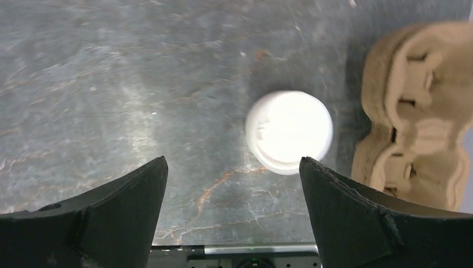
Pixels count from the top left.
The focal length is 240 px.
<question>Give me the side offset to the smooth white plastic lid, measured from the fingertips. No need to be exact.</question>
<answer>Right 62 mm</answer>
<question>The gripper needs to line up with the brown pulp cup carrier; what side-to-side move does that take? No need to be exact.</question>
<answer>Right 217 mm</answer>
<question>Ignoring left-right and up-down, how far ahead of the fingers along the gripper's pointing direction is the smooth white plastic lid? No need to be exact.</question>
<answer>96 mm</answer>
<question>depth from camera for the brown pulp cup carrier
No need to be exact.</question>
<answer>293 mm</answer>
